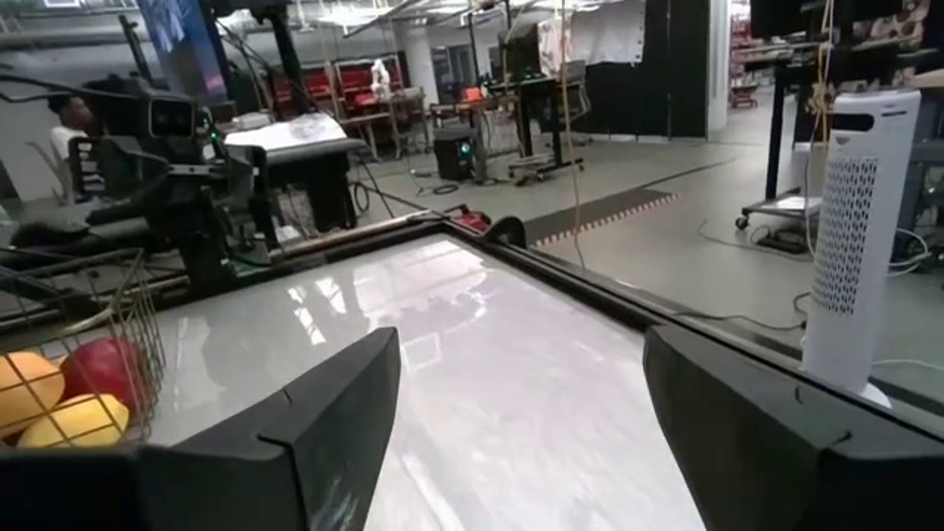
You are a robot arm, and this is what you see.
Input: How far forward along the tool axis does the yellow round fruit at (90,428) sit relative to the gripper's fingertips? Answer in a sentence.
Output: In the pointing direction, the distance still to close between the jaws and the yellow round fruit at (90,428) is 7.6 inches.
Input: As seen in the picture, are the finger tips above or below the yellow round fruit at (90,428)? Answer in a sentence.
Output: In the picture, the finger tips are above the yellow round fruit at (90,428).
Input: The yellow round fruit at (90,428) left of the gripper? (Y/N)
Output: Y
